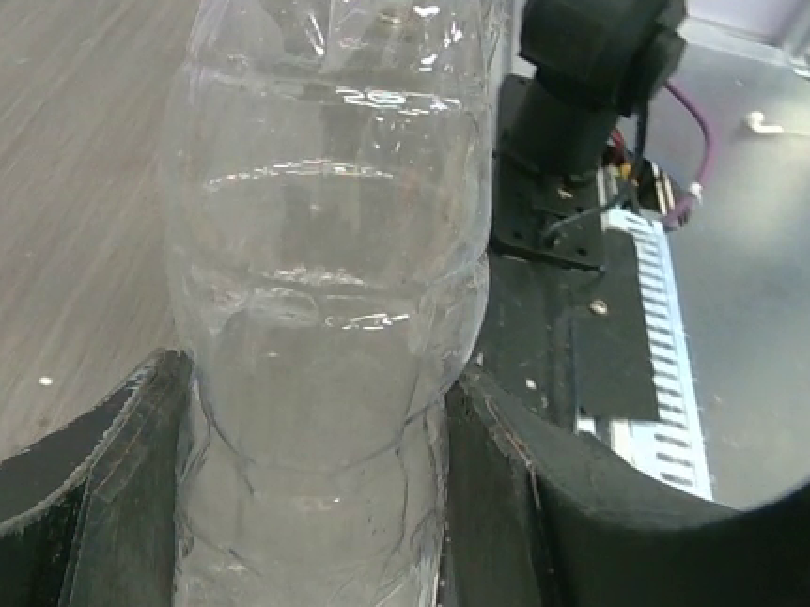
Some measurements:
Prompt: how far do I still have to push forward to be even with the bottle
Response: 0.007 m

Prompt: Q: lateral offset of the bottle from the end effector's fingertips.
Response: Right: 0.003 m

